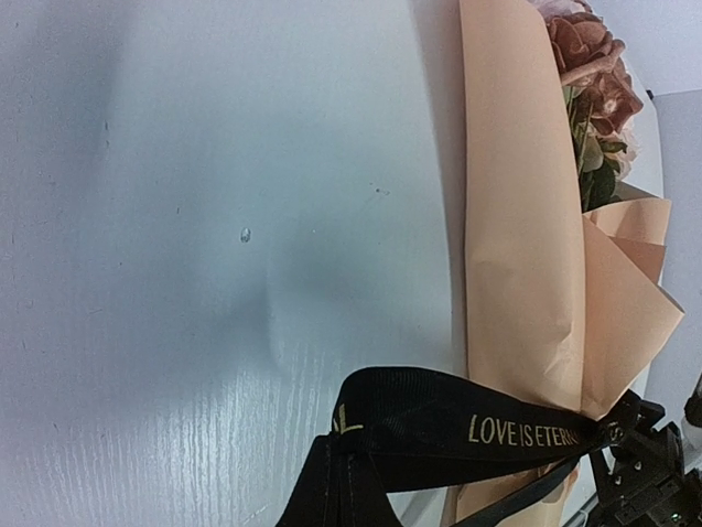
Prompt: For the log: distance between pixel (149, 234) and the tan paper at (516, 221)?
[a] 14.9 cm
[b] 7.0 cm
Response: [a] 14.9 cm

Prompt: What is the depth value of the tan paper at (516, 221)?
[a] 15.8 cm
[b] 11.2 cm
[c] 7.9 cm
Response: [a] 15.8 cm

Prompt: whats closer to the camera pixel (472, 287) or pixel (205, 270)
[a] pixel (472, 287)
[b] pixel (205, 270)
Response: [b] pixel (205, 270)

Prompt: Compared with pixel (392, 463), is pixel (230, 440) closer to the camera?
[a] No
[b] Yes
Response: [a] No

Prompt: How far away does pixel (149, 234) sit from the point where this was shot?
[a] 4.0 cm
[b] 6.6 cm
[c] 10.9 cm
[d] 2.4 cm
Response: [c] 10.9 cm

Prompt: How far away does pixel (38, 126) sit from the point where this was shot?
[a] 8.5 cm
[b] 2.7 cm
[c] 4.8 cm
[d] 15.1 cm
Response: [a] 8.5 cm

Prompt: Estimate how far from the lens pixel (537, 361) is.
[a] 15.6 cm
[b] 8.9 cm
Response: [a] 15.6 cm

